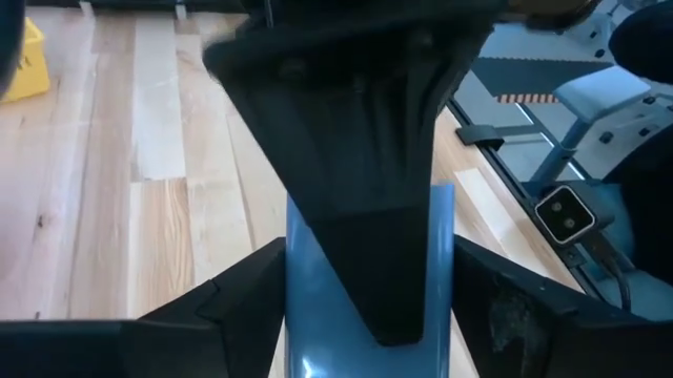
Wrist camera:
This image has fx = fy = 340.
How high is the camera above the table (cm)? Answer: 24.8 centimeters
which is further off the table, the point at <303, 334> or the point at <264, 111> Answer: the point at <264, 111>
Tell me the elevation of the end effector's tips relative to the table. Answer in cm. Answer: 15.3 centimeters
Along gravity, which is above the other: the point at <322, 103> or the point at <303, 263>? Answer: the point at <322, 103>
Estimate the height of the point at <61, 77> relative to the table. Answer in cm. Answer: 0.0 centimeters
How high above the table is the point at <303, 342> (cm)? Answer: 15.3 centimeters
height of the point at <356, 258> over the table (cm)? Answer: 17.9 centimeters
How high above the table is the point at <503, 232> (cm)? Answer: 0.0 centimeters
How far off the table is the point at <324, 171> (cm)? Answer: 19.3 centimeters
